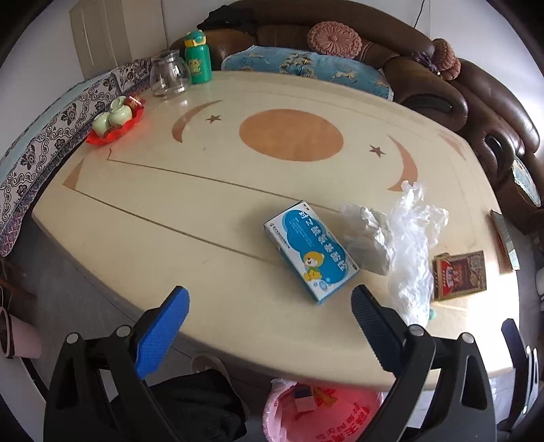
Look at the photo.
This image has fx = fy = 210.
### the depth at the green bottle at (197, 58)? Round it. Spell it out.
Forty-seven centimetres.

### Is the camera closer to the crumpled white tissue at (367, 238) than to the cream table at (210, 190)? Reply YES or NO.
YES.

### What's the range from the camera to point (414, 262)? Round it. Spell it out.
Eighteen centimetres.

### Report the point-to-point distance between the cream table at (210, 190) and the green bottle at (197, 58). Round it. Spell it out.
Fifty-four centimetres.

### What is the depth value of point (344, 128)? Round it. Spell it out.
Forty centimetres.

